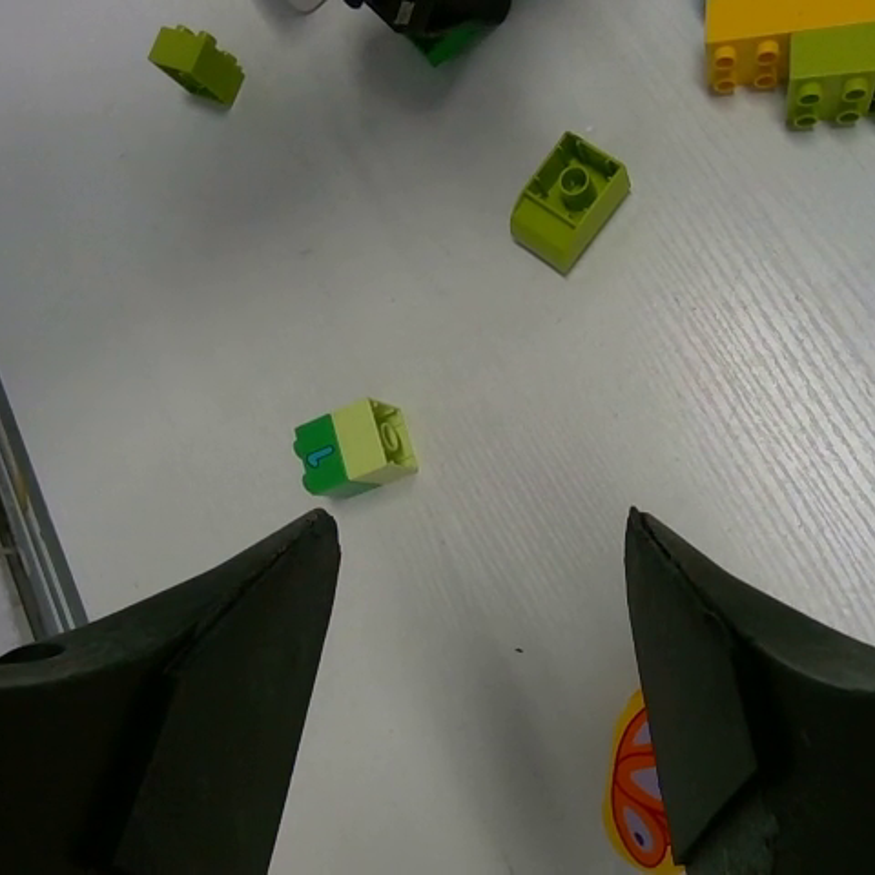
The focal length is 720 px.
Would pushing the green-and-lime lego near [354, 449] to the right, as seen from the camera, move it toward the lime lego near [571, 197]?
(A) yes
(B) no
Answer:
(A) yes
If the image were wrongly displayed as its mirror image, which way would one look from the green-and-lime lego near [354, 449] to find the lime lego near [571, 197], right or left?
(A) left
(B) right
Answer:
(A) left
